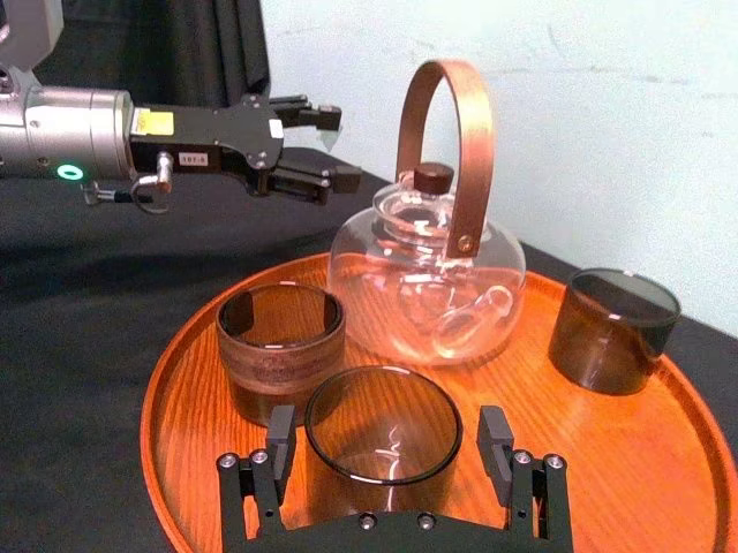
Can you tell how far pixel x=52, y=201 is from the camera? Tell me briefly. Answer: The depth of pixel x=52, y=201 is 57.5 centimeters.
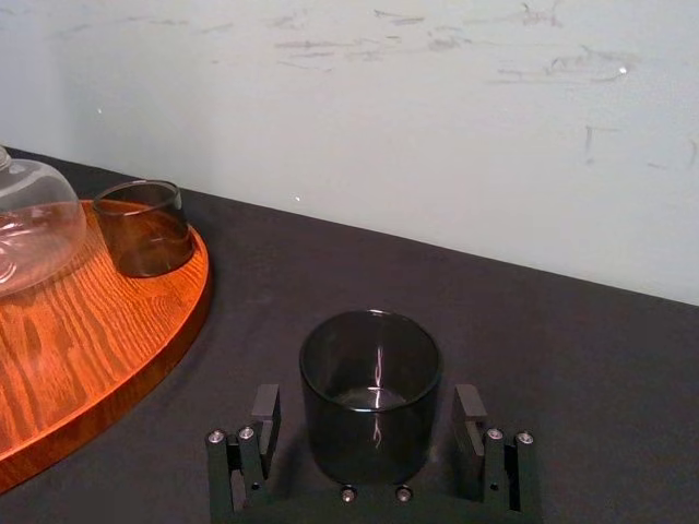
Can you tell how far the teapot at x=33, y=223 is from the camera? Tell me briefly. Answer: The depth of the teapot at x=33, y=223 is 32.6 centimeters.
